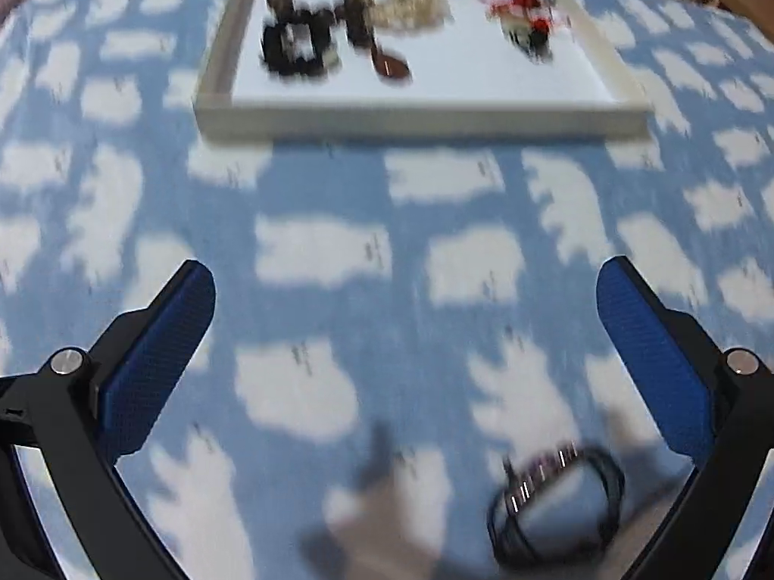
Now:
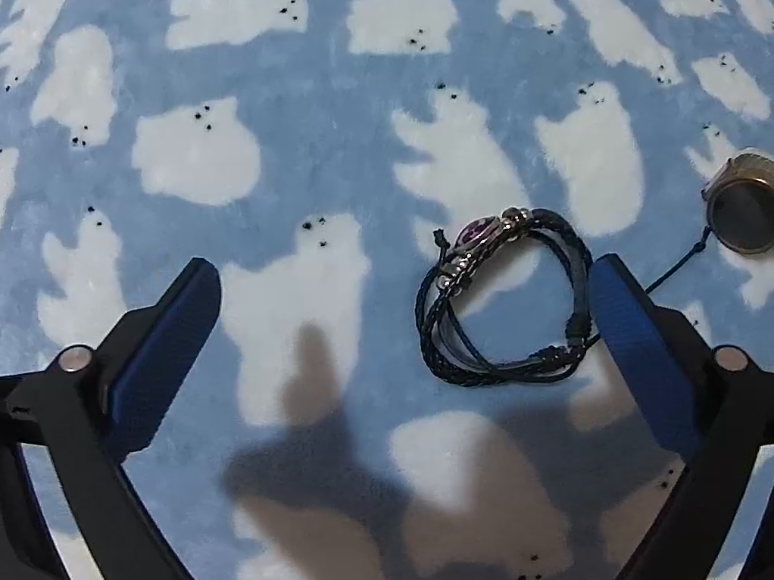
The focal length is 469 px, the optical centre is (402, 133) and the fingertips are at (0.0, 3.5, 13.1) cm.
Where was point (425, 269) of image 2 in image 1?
[495, 489]
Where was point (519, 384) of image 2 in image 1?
[562, 566]
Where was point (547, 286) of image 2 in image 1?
[588, 495]
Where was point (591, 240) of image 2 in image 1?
[624, 458]
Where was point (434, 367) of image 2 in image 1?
[502, 561]
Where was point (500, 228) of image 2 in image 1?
[557, 463]
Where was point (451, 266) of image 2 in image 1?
[519, 492]
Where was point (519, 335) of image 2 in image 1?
[564, 533]
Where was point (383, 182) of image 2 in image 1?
[463, 423]
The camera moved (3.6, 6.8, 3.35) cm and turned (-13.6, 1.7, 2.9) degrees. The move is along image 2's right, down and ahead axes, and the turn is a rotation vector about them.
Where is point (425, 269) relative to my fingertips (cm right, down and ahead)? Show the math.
Same point in image 1: (495, 489)
Lens distortion: too large to triangulate
Estimated depth: about 16.6 cm
Right of the camera = (x - centre x) * depth / focal length = (425 - 402) * 16.6 / 469 = 0.8 cm
Down from the camera = (y - centre y) * depth / focal length = (269 - 133) * 16.6 / 469 = 4.8 cm
Offset = (right, down, depth) - fingertips = (0.8, 4.8, 16.6) - (0.0, 3.5, 13.1) = (0.8, 1.3, 3.5) cm
Between the fingers? no
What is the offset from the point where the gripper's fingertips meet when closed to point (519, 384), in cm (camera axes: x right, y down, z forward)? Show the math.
Same point in image 1: (562, 566)
Lens distortion: too large to triangulate
Estimated depth: about 14.5 cm
Right of the camera: about 4.1 cm
Down from the camera: about 8.9 cm
Offset = (right, down, depth) - fingertips = (4.1, 8.9, 14.5) - (0.0, 3.5, 13.1) = (4.1, 5.4, 1.4) cm
Between the fingers? no
